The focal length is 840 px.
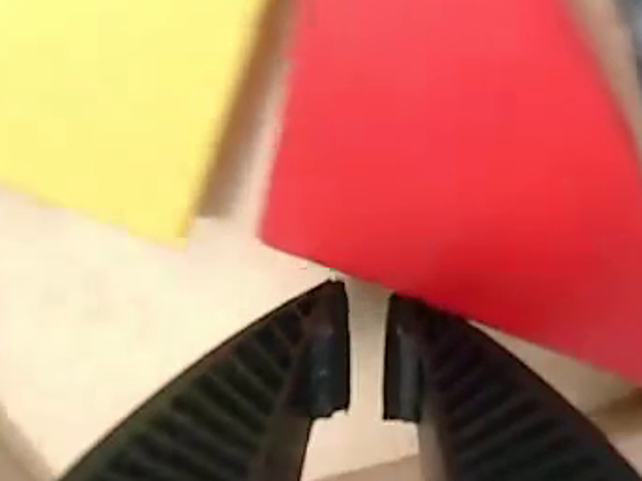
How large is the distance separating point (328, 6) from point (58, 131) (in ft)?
0.122

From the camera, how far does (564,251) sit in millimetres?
102

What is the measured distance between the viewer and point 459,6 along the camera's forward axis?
0.088 meters

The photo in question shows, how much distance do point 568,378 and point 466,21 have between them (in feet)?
0.212

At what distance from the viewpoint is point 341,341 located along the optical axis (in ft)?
0.374

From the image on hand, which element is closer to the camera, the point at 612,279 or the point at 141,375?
the point at 612,279

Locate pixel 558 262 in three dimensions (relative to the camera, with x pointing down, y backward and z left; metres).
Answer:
(0.003, -0.103, -0.030)

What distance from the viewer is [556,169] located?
96mm

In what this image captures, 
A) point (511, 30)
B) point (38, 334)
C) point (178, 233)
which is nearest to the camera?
point (511, 30)

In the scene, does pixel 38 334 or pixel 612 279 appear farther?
pixel 38 334

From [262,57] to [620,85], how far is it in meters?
0.044

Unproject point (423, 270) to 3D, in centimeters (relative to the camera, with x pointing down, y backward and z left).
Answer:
(0.4, -10.7, -1.3)

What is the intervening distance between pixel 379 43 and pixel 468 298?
3.6 cm

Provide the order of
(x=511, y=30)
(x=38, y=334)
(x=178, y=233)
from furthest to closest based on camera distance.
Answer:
(x=38, y=334)
(x=178, y=233)
(x=511, y=30)

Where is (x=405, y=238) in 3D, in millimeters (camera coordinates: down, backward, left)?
(0, -105, -10)

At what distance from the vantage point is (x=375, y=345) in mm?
131

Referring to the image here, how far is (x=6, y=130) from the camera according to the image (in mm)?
106

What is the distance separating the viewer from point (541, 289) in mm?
106

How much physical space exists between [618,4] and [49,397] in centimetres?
10.4

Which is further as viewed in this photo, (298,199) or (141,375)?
(141,375)

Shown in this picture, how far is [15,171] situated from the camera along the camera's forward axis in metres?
0.109

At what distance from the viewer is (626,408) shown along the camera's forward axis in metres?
0.126
